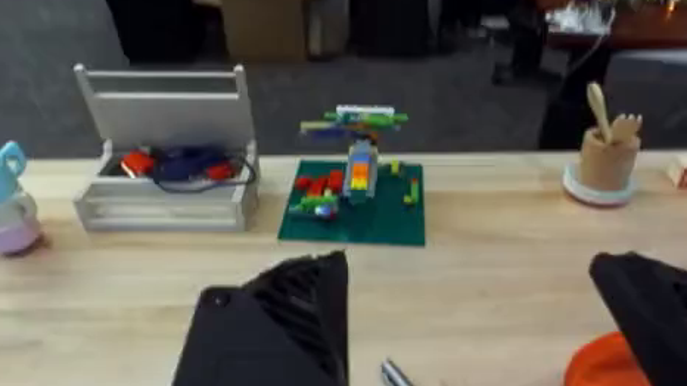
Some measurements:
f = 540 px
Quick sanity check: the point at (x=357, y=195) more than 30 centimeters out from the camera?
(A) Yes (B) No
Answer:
A
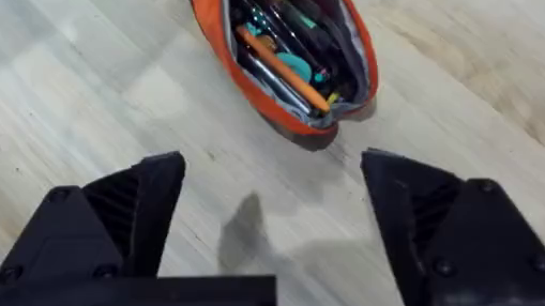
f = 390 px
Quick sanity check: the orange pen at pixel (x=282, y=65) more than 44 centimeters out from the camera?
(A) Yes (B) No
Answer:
B
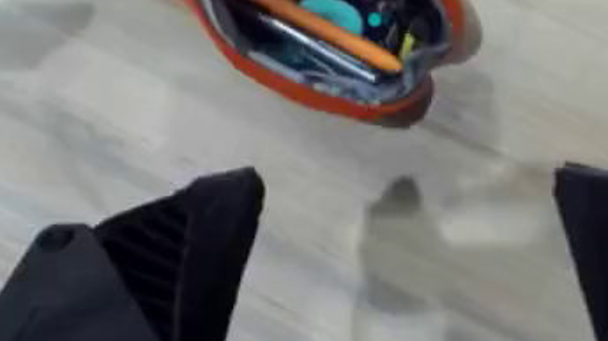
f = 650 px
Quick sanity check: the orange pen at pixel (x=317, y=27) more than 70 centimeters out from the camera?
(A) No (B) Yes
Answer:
A
